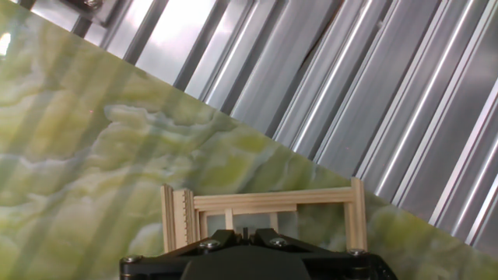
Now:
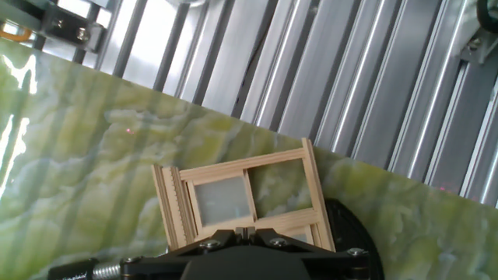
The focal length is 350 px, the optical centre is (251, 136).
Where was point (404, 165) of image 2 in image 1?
[450, 221]
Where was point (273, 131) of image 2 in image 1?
[311, 160]
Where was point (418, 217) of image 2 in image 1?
out of view
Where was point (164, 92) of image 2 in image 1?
[187, 92]
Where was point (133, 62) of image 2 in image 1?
[152, 49]
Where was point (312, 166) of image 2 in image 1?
[361, 213]
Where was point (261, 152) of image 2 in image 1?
[295, 184]
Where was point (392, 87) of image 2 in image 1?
[452, 130]
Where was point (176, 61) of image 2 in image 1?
[207, 56]
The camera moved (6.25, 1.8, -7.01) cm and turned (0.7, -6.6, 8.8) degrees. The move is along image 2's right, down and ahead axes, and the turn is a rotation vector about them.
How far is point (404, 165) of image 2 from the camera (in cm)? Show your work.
In image 1: (450, 221)
Lens distortion: small
Without the rotation = (450, 221) rotated by (-0.7, 6.6, -8.8) degrees = (520, 195)
Shift in x = 520 − 404 = 116 px
Pixels from centre = 520 − 251 = 269 px
Depth = (focal length × move right − pixels from centre × move ahead) ÷ shift = (350 × 6.25 − 269 × (-7.01)) ÷ 116 = (2187.5 − (-1885.69)) ÷ 116 = 4073.19 ÷ 116 = 35.1 cm
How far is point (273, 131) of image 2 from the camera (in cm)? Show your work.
In image 1: (311, 160)
Lens distortion: small
Without the rotation = (311, 160) rotated by (-0.7, 6.6, -8.8) degrees = (357, 152)
Shift in x = 357 − 273 = 84 px
Pixels from centre = 357 − 251 = 106 px
Depth = (focal length × move right − pixels from centre × move ahead) ÷ shift = (350 × 6.25 − 106 × (-7.01)) ÷ 84 = (2187.5 − (-743.06)) ÷ 84 = 2930.56 ÷ 84 = 34.9 cm
